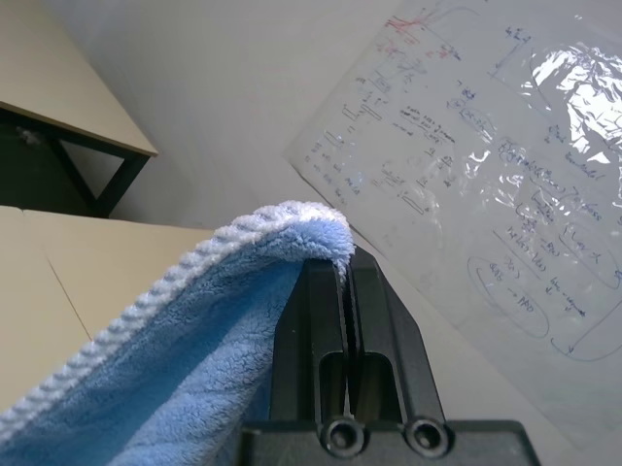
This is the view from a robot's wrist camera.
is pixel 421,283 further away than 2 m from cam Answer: no
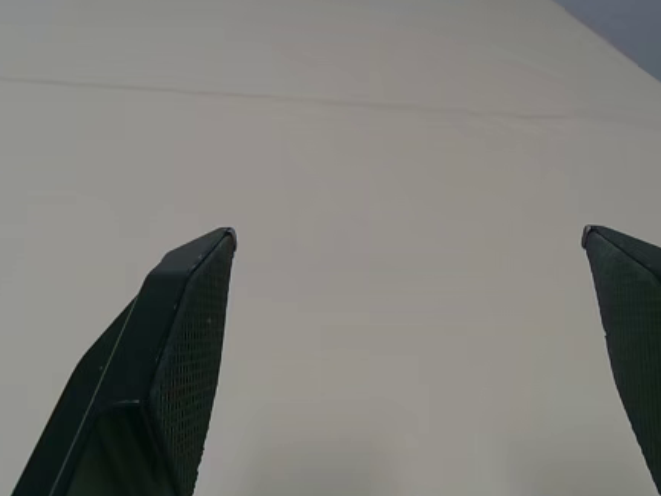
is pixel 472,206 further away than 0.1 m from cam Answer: yes
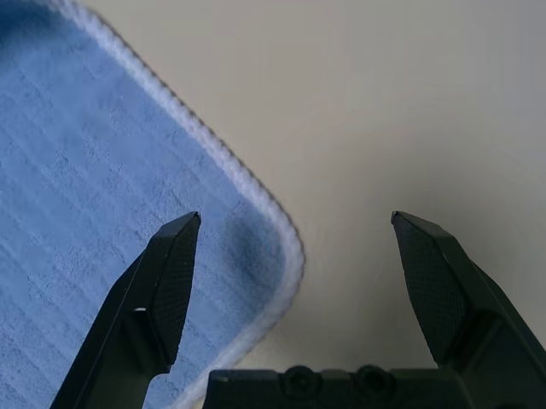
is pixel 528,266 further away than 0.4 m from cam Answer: no
